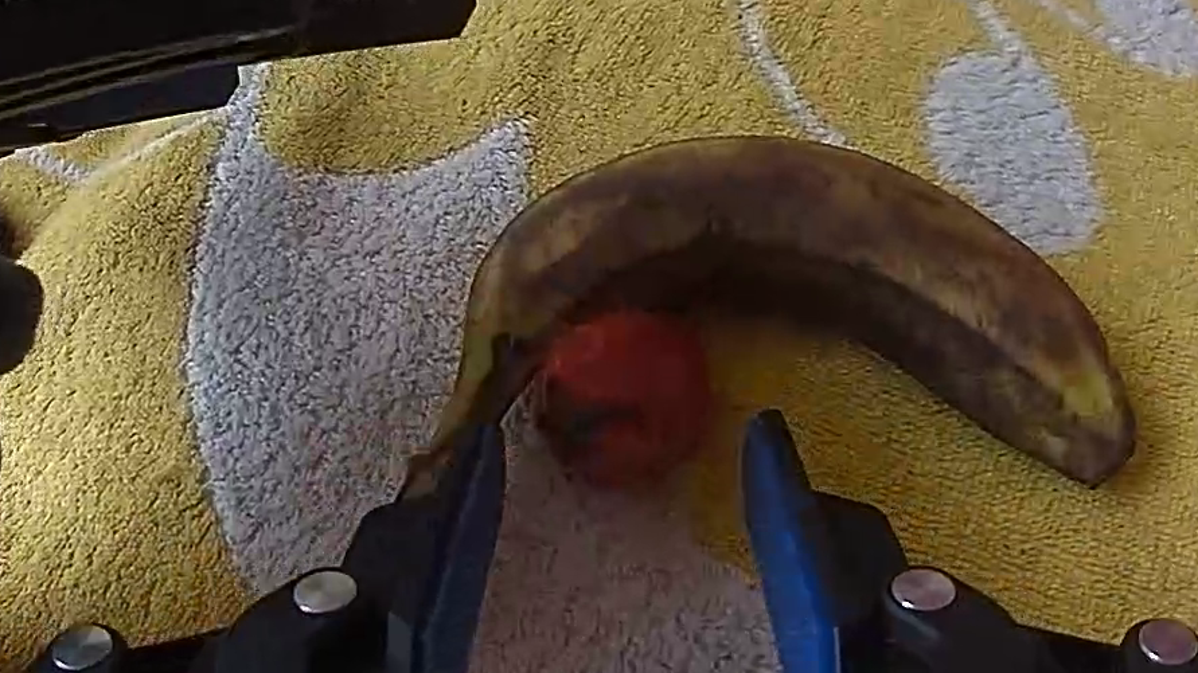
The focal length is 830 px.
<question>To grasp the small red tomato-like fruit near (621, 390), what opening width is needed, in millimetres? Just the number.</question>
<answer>29</answer>
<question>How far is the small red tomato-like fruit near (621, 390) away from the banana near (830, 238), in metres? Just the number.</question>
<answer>0.042</answer>
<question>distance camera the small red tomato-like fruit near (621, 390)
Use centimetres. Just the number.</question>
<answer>12.9</answer>
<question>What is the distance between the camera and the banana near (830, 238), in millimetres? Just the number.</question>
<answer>131</answer>
